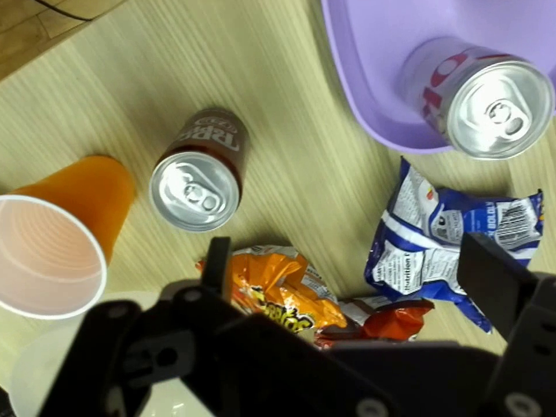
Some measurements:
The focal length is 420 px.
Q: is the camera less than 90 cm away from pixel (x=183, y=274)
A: yep
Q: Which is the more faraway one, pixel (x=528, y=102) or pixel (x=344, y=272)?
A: My answer is pixel (x=344, y=272).
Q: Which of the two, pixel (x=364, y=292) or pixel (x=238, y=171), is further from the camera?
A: The farther one is pixel (x=364, y=292).
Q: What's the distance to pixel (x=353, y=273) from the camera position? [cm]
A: I'd estimate 40.5 cm.
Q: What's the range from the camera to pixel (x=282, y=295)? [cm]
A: Looks like 35.2 cm.
